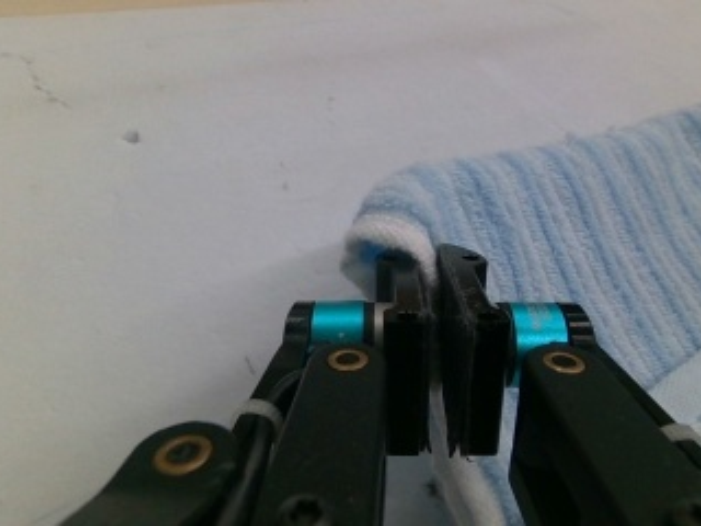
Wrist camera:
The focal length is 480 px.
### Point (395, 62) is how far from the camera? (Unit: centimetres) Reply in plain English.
I'd say 24.7 cm.

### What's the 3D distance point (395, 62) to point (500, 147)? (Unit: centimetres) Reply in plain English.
approx 7.6 cm

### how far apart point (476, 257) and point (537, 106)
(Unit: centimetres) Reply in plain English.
That's roughly 18.1 cm.

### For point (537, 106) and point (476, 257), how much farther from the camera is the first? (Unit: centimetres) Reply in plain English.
Estimated 14.4 cm.

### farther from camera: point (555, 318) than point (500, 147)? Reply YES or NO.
NO

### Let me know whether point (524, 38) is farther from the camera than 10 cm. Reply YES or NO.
YES

